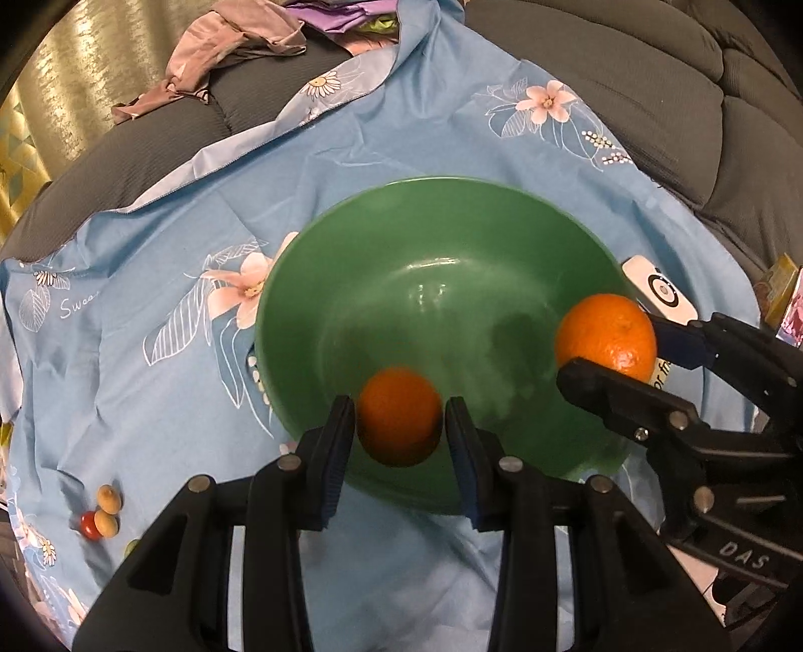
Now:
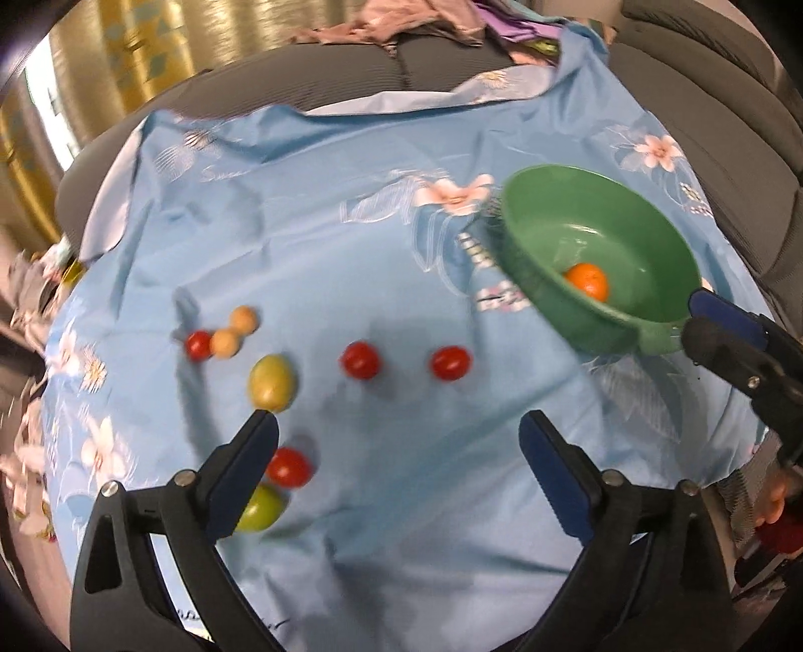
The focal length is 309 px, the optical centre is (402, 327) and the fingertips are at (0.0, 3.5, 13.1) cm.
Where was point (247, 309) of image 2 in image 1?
[106, 489]
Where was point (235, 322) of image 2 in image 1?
[101, 504]
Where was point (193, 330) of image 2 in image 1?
[83, 512]
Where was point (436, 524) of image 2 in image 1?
out of view
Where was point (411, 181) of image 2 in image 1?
[205, 283]
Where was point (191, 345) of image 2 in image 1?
[85, 529]
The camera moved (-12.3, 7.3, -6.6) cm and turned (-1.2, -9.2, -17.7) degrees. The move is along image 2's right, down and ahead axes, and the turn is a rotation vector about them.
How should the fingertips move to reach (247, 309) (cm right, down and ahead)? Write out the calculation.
In image 1: (106, 489)
Lens distortion: too large to triangulate
Depth ≈ 24.9 cm
Right of the camera ≈ -13.8 cm
Down from the camera ≈ -1.6 cm
From the fingertips = (right, down, depth) - fingertips = (-13.8, -1.6, 24.9) - (0.0, 3.5, 13.1) = (-13.8, -5.1, 11.8) cm
Is that point where the fingertips would close? no
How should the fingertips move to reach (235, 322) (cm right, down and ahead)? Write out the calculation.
In image 1: (101, 504)
Lens distortion: too large to triangulate
Depth ≈ 24.3 cm
Right of the camera ≈ -14.7 cm
Down from the camera ≈ -0.5 cm
From the fingertips = (right, down, depth) - fingertips = (-14.7, -0.5, 24.3) - (0.0, 3.5, 13.1) = (-14.7, -4.0, 11.2) cm
Is that point where the fingertips would close? no
